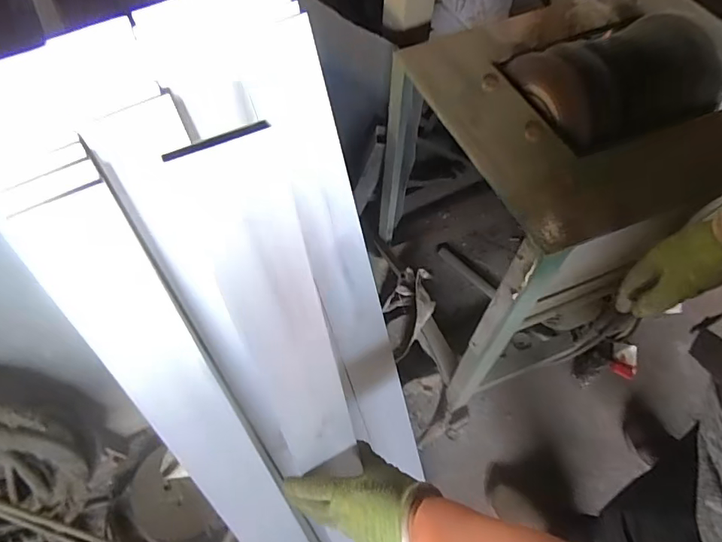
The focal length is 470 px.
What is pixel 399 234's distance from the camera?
1.51m

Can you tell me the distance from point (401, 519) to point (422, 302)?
2.466ft

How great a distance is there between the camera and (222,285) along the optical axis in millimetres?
407

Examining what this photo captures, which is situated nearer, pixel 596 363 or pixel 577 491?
pixel 577 491

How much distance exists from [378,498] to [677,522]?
13.70 inches

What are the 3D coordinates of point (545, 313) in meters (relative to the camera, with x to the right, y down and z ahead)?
(0.360, 0.086, 0.940)

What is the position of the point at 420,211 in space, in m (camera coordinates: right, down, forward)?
(0.188, -0.191, 1.546)

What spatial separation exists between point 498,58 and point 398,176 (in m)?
0.34

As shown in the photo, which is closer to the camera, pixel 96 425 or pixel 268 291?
pixel 268 291

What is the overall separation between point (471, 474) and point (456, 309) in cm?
43.7

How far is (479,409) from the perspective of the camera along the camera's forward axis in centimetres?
123.9

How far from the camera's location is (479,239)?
4.968ft

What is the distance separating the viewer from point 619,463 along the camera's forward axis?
3.863 feet

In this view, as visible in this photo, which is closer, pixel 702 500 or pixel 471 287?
pixel 702 500

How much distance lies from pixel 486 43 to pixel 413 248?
642 millimetres

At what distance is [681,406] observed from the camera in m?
1.24

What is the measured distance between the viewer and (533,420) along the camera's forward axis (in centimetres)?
124.0

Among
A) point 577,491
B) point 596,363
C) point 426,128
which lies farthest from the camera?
point 426,128

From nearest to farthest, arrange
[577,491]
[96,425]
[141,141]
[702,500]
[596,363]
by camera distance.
[141,141]
[702,500]
[96,425]
[577,491]
[596,363]

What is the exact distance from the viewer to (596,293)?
3.109 ft

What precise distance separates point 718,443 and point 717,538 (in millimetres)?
126

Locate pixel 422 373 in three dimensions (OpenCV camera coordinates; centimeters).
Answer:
(15.3, 26.3, 119.1)

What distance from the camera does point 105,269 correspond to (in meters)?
0.40
